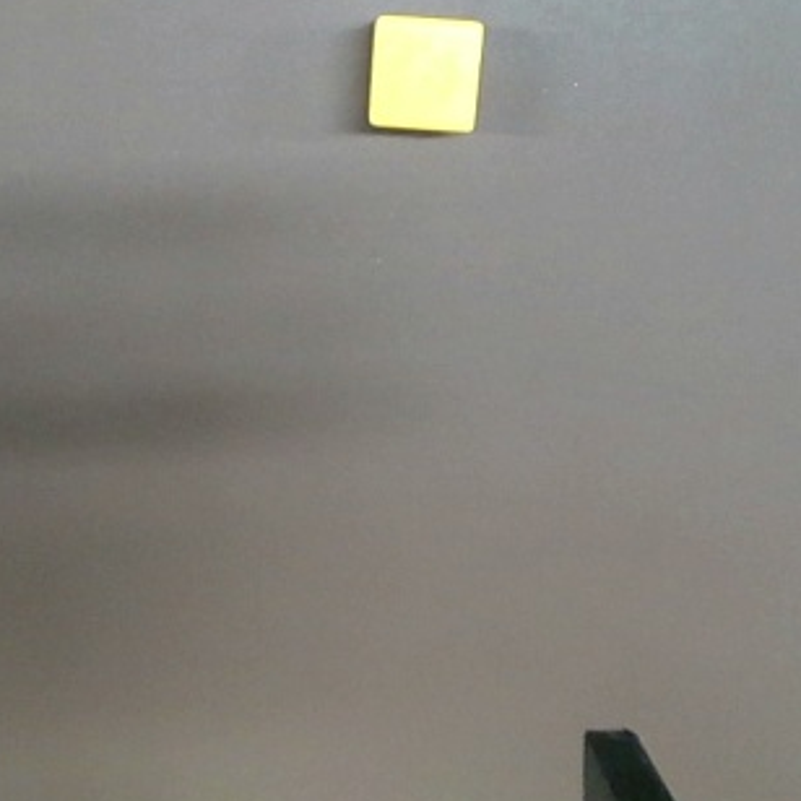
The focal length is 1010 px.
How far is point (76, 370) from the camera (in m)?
0.554
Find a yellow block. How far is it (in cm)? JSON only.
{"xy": [427, 55], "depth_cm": 45.8}
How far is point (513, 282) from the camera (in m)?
0.537
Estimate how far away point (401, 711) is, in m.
0.618
